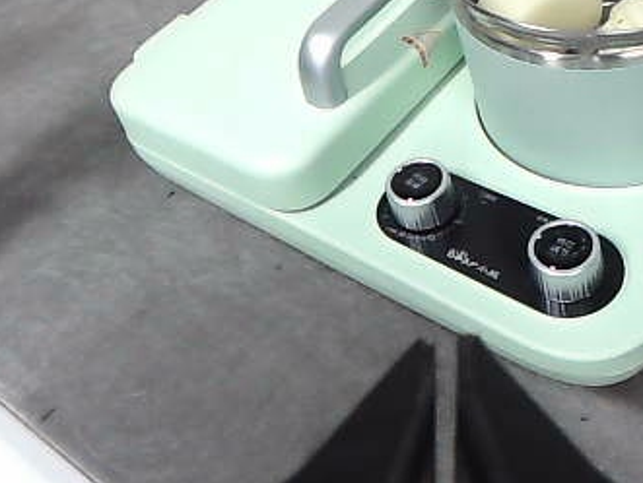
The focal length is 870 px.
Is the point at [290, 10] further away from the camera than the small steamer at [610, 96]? yes
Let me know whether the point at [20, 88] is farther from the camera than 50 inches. no
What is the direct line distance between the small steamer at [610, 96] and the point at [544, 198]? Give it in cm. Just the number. 7.3
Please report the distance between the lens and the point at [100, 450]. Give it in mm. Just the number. 483
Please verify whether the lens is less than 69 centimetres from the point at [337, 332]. yes
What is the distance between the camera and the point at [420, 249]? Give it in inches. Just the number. 16.9
